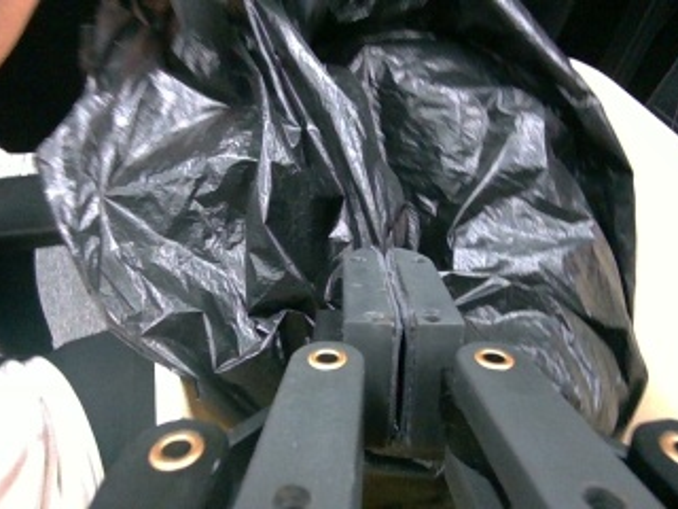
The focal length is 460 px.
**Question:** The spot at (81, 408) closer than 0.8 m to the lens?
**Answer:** yes

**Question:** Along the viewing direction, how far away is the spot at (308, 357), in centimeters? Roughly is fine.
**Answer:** Around 7 cm.

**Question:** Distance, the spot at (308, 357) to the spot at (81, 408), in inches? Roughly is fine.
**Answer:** About 18 in apart.

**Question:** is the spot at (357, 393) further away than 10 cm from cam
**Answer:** no

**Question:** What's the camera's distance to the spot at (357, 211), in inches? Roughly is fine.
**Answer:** Looks like 5 in.

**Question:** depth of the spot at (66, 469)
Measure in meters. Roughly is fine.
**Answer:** Around 0.37 m.

